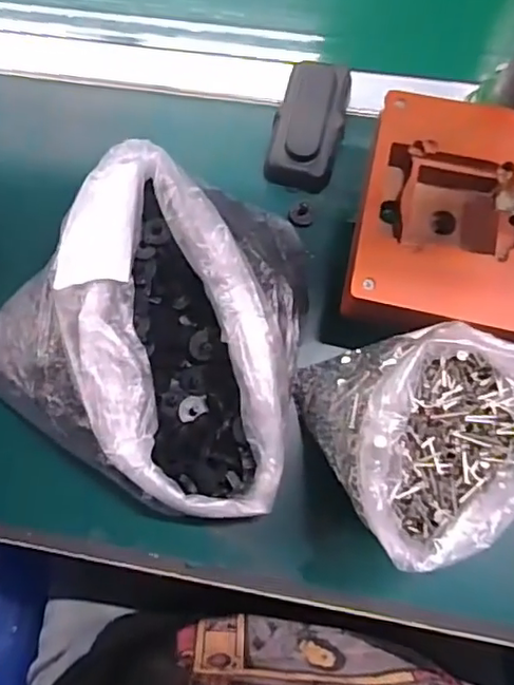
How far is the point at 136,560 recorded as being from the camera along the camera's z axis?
395 mm

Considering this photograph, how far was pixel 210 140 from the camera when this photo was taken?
0.469 metres

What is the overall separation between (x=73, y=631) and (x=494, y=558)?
0.337 metres

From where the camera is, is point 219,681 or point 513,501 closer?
point 513,501

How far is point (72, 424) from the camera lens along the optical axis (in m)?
0.383

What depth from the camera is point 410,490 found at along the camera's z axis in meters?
0.336

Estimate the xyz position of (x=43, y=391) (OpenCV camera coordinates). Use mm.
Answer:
(-137, 29, 386)

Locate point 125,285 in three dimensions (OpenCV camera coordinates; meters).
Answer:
(-0.085, -0.038, 0.383)

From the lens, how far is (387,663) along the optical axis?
412 mm

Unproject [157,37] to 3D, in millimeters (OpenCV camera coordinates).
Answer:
(-88, -271, 506)

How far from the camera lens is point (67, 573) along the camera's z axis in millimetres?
583

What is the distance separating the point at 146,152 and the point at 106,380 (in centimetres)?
14.9

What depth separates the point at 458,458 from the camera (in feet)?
1.114

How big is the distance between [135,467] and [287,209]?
0.210 m

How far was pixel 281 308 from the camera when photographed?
0.397 m

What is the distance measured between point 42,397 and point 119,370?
5.5 cm

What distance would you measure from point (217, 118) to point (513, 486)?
1.074 ft

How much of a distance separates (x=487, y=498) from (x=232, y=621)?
0.679ft

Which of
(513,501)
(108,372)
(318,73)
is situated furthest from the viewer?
(318,73)

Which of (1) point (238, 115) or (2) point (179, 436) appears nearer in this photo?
(2) point (179, 436)

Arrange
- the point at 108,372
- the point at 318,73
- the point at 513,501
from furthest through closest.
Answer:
the point at 318,73 → the point at 108,372 → the point at 513,501

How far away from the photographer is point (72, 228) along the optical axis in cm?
37.9

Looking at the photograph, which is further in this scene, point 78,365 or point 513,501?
point 78,365
